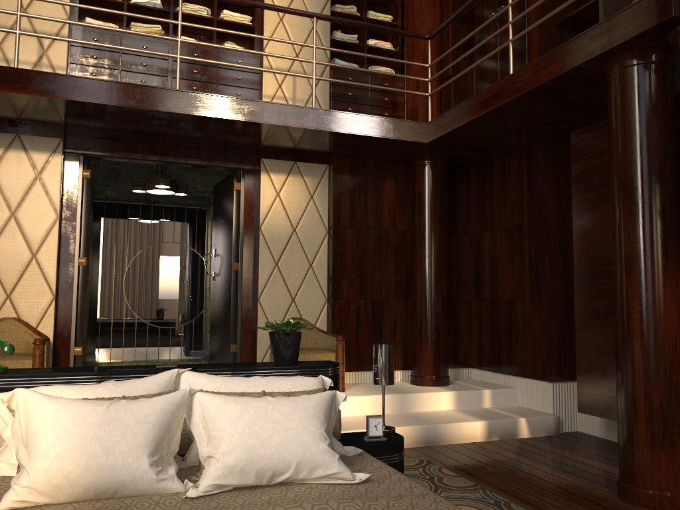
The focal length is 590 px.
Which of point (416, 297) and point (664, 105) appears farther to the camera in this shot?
point (416, 297)

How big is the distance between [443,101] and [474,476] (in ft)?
11.8

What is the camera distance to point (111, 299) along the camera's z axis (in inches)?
244

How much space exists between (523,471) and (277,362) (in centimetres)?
167

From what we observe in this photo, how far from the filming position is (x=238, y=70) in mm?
4949

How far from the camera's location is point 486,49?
4973mm

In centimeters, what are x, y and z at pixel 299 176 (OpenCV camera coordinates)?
(-35, -67, 500)

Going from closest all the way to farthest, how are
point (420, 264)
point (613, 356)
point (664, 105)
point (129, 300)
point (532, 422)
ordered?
point (664, 105) < point (613, 356) < point (532, 422) < point (420, 264) < point (129, 300)

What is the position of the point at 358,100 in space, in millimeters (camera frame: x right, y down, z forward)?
(171, -1396, 5325)

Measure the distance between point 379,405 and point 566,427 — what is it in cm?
143

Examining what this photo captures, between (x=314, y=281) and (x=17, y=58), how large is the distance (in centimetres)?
265

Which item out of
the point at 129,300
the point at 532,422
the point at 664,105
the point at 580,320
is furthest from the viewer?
the point at 129,300

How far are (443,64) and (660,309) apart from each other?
3.50 m

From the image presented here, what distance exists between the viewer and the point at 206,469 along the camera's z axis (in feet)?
5.68

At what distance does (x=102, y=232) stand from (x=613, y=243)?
505 centimetres

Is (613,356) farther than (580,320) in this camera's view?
No

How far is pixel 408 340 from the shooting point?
5142 mm

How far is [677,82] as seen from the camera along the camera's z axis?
3.33 meters

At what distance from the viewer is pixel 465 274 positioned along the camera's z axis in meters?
5.40

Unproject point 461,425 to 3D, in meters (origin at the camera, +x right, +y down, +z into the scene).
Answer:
(0.83, 1.16, 4.01)

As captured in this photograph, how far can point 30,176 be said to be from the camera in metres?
4.27

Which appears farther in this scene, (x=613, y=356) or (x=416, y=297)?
(x=416, y=297)

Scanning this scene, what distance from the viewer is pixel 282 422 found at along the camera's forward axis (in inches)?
71.4
